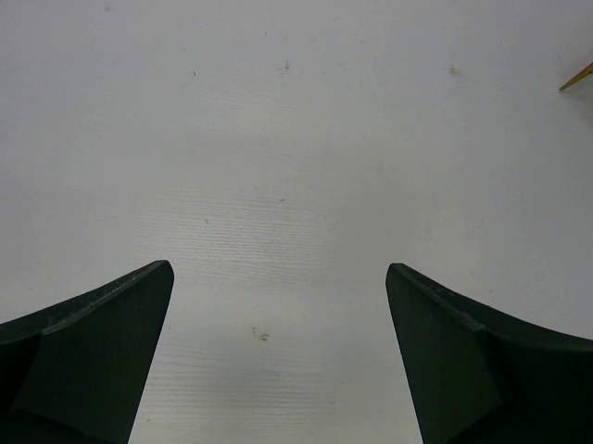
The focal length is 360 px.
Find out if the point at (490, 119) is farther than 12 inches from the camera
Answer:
Yes
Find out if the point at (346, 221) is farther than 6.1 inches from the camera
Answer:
Yes
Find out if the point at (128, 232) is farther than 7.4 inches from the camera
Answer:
Yes
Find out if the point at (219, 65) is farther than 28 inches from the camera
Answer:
No
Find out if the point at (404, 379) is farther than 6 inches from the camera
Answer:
Yes
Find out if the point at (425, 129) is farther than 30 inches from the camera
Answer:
No
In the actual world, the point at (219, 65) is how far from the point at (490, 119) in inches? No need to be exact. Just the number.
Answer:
12
